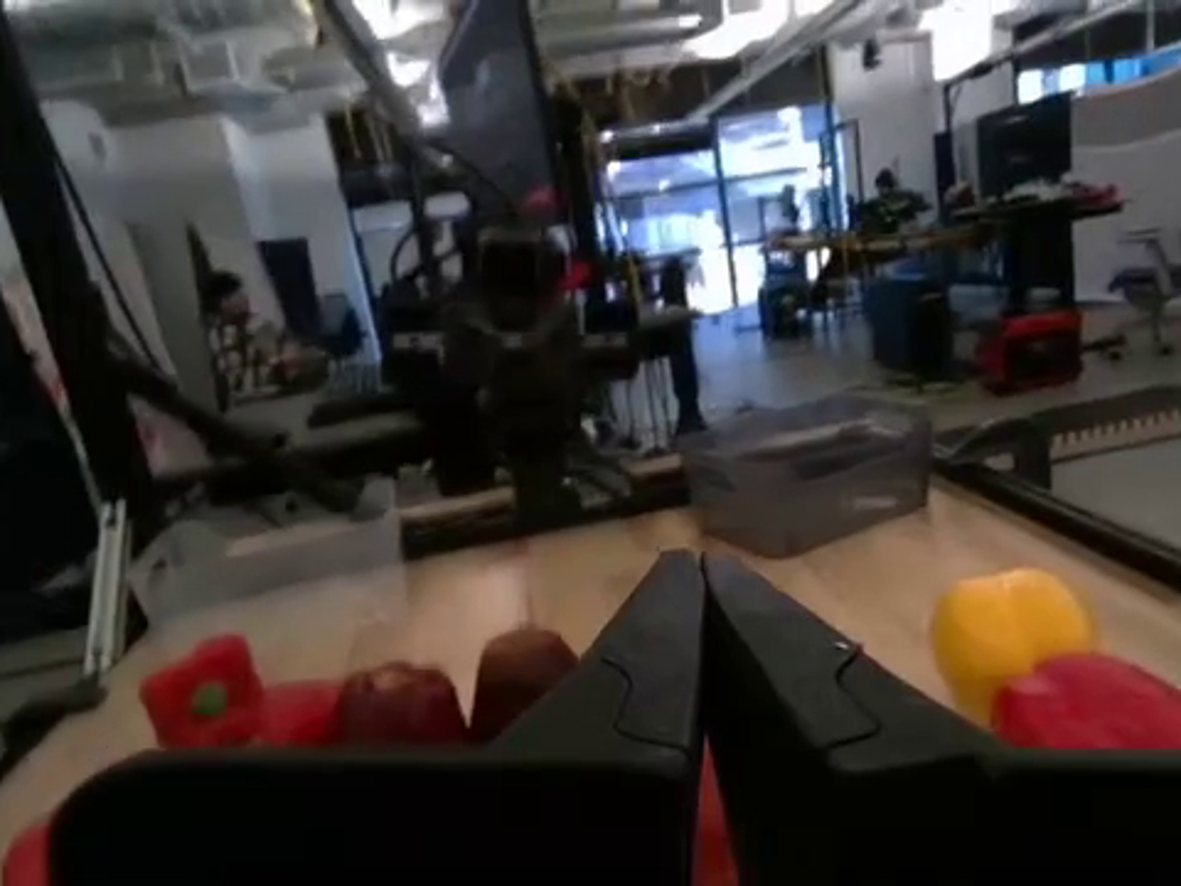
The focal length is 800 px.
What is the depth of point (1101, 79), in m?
5.073
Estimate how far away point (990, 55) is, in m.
5.343
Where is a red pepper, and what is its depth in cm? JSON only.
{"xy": [202, 697], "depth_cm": 46.3}
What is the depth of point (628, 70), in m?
5.421
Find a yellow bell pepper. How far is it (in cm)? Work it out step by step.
Pixel: (1010, 618)
Endpoints: (942, 674), (1068, 588)
Span in the image = sqrt((1068 - 942)**2 + (674 - 588)**2) = 153 px
Actual span ~ 7.1 cm
Distance from the camera = focal length * actual span / span in the image = 800 * 7.1 / 153 = 37.1 cm
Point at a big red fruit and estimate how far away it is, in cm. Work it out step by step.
Pixel: (399, 697)
Endpoints: (340, 703), (458, 703)
Span in the image = 458 - 340 = 118 px
Actual span ~ 5.3 cm
Distance from the camera = focal length * actual span / span in the image = 800 * 5.3 / 118 = 35.9 cm
